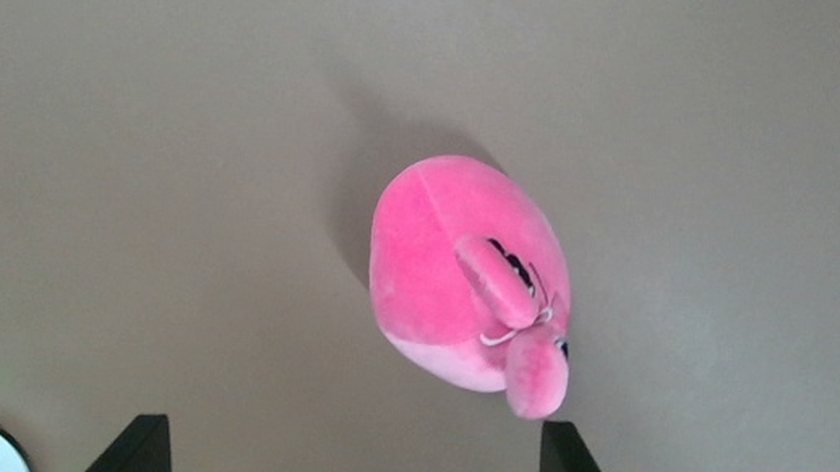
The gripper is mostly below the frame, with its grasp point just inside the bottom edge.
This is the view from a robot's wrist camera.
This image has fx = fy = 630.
**Need to align with the pink toy: what's my horizontal and vertical correction? Reply in plain English.**
Needs 5.2cm right and 1.6cm up to point at the pink toy.

**What distance is the pink toy from the camera at? Tell me briefly.**
It's 36.8cm away.

